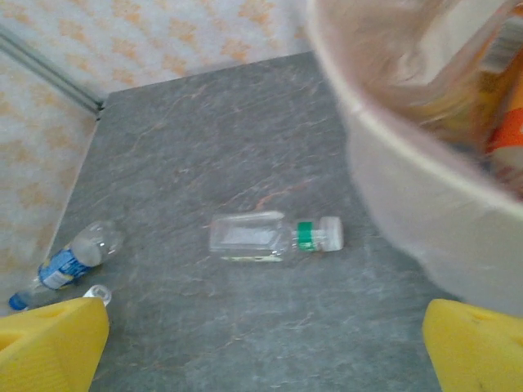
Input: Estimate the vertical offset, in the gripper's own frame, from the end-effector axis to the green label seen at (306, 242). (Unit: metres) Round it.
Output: down: 0.14 metres
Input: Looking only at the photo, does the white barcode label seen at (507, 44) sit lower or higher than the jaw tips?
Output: higher
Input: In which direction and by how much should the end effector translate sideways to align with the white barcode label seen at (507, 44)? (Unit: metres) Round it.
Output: right: 0.16 metres
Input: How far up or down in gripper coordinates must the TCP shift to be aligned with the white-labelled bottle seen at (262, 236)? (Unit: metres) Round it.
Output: down: 0.14 metres
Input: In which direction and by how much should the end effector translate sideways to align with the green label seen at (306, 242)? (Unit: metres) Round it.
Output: right: 0.05 metres
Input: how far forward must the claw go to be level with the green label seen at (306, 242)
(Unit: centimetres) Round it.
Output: about 24 centimetres
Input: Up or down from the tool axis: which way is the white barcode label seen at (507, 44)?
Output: up
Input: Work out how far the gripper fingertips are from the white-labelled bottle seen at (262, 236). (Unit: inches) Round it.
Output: about 11 inches
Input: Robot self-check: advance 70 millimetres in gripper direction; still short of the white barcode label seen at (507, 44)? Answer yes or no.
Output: yes
